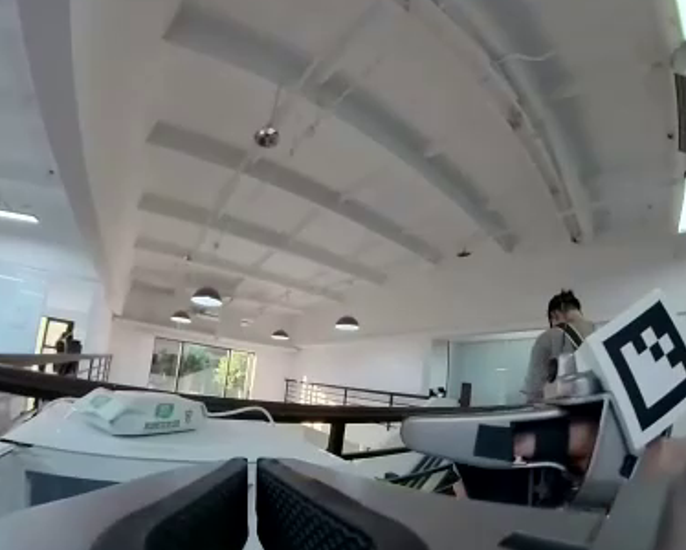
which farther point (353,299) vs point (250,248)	point (353,299)
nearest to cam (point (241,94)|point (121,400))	point (121,400)
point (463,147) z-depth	324 cm
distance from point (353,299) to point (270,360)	252 cm
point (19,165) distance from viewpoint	235 cm
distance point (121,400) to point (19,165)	537 cm
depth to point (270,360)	625 cm
